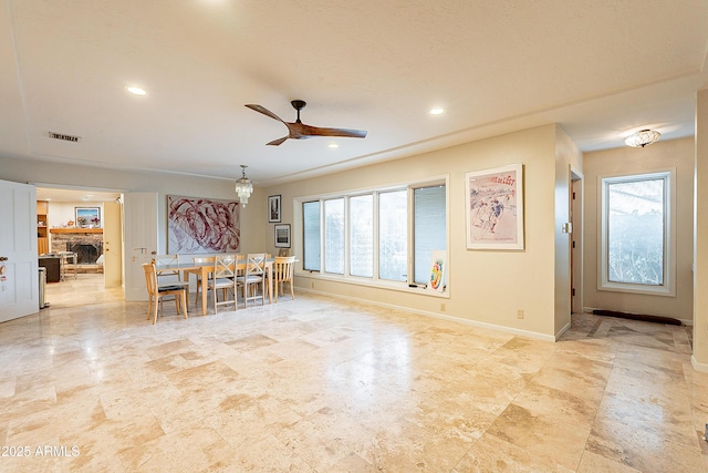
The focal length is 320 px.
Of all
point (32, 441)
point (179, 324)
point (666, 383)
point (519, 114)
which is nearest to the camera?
point (32, 441)

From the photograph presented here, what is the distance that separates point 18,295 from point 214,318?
120 inches

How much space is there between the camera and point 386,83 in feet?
8.94

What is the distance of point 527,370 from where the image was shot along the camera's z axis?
2891 mm

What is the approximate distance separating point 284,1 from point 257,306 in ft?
15.5

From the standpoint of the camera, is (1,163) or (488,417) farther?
(1,163)

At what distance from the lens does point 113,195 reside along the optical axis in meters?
8.25

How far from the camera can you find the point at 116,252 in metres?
7.99

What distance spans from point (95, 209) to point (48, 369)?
1074 centimetres

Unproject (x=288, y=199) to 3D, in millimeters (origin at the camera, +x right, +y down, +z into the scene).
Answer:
(-1529, -848, 7406)

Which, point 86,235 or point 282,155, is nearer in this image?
point 282,155

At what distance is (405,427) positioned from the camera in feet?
6.72

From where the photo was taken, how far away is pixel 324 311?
5117mm

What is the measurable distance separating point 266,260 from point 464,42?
15.1ft

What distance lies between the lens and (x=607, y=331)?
4016mm

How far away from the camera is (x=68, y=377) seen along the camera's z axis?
109 inches

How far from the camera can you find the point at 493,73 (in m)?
2.55

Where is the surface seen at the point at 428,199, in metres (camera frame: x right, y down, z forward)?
(1.17, -0.57, 4.99)

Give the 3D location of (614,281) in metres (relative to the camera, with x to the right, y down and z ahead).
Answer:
(3.98, 0.69, 4.87)

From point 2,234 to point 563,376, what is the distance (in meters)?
7.37

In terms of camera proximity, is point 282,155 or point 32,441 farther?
point 282,155

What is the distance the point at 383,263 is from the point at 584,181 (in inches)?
135

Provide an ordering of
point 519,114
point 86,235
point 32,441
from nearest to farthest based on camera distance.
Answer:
1. point 32,441
2. point 519,114
3. point 86,235
